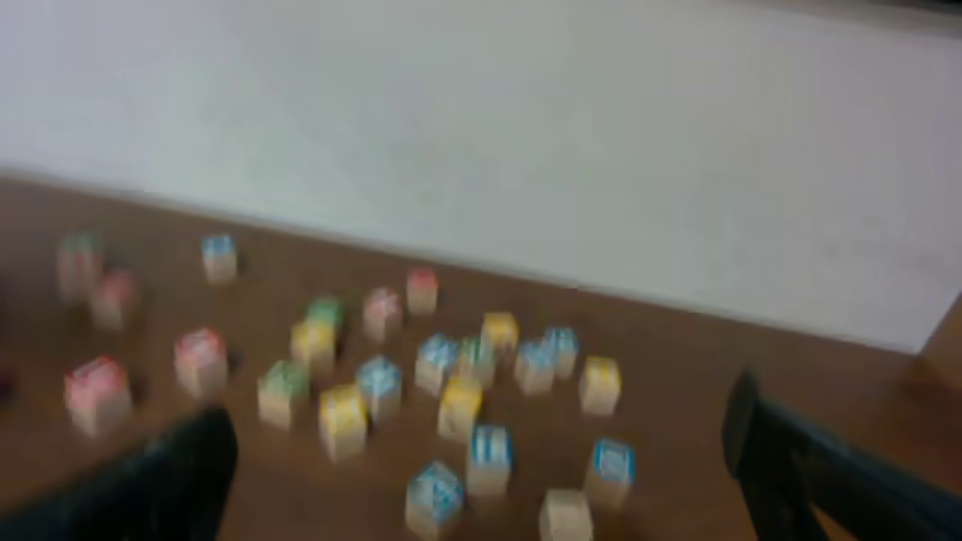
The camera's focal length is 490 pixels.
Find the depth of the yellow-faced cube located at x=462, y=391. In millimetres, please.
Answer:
412 mm.
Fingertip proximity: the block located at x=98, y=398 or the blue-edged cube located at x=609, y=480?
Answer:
The blue-edged cube.
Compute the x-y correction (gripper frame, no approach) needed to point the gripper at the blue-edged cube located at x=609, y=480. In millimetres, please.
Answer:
Right: 100 mm / down: 230 mm.
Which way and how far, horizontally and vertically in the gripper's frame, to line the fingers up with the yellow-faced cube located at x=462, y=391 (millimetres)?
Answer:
Left: 14 mm / down: 194 mm.
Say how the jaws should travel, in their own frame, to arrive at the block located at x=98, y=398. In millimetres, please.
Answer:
Left: 282 mm / down: 165 mm / forward: 211 mm.
